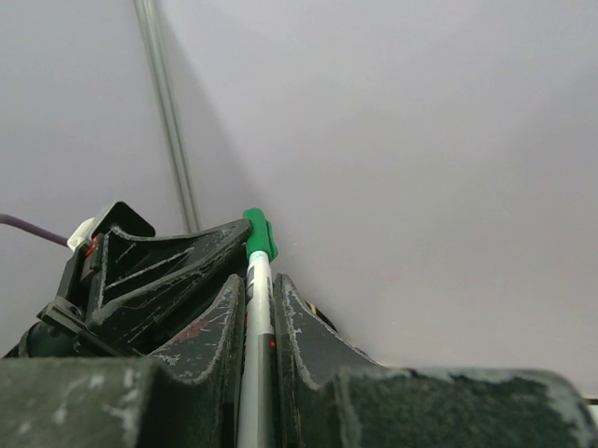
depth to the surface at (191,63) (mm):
891
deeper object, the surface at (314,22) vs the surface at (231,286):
surface at (314,22)
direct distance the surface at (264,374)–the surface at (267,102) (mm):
782
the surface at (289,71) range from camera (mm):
790
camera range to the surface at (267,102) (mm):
827
